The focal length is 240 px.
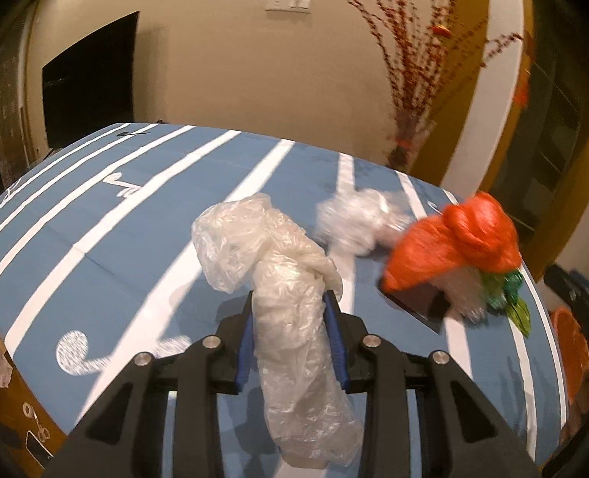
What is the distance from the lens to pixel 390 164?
1.861 feet

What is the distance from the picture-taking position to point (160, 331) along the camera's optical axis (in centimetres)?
14.0

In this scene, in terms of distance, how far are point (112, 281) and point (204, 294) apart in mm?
89

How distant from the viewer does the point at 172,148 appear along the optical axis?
38.7 cm

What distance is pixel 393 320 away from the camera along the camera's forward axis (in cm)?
18.3

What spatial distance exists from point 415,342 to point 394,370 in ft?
0.462

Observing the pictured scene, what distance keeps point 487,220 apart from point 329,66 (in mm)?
797

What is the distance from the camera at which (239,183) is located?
313 mm

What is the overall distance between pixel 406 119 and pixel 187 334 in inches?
23.48

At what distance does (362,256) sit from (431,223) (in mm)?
81

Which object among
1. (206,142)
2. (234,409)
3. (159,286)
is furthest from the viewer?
(206,142)

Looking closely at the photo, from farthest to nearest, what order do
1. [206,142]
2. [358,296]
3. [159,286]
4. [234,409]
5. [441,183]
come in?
[441,183] > [206,142] > [358,296] > [159,286] > [234,409]

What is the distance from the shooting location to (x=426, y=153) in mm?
775

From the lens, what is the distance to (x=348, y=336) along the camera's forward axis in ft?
0.257

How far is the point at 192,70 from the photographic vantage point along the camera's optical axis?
74.0 cm

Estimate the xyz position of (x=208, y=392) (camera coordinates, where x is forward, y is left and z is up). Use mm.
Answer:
(51, 24, -42)

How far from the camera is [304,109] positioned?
799 mm

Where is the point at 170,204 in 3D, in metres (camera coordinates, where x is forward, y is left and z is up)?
(0.253, 0.149, 0.042)

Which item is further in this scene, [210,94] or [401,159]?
[210,94]

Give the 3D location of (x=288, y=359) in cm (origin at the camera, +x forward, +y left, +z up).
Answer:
(9.3, 0.2, -5.3)

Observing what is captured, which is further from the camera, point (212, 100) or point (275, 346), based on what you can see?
point (212, 100)

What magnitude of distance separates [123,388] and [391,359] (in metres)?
0.084

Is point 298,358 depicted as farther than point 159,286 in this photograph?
No
